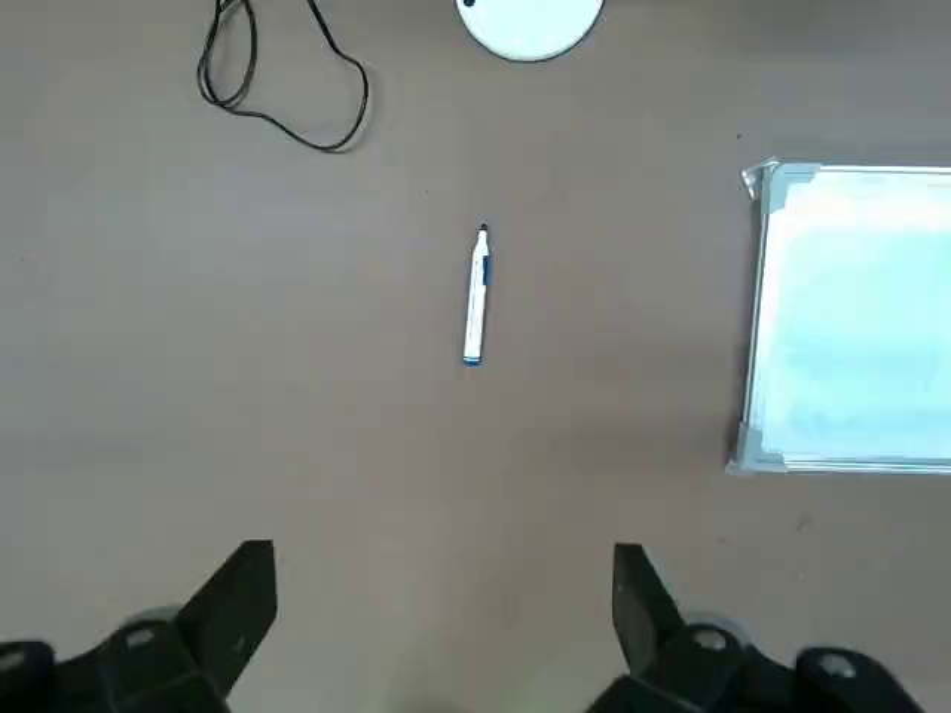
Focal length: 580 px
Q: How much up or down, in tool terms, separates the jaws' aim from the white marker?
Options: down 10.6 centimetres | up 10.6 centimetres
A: up 10.6 centimetres
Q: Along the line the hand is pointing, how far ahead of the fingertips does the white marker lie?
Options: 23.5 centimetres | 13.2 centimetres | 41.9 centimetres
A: 41.9 centimetres
